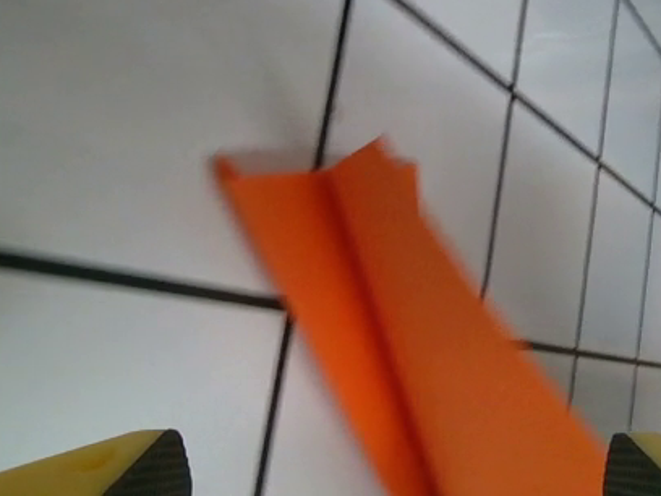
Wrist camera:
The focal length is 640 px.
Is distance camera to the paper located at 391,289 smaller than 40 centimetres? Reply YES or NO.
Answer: YES.
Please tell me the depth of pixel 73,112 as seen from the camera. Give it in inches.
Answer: 5.1
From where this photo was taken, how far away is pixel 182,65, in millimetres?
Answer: 146
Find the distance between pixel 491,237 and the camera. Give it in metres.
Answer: 0.249
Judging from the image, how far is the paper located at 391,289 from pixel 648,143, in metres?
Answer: 0.294
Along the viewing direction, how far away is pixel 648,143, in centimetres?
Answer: 38.6
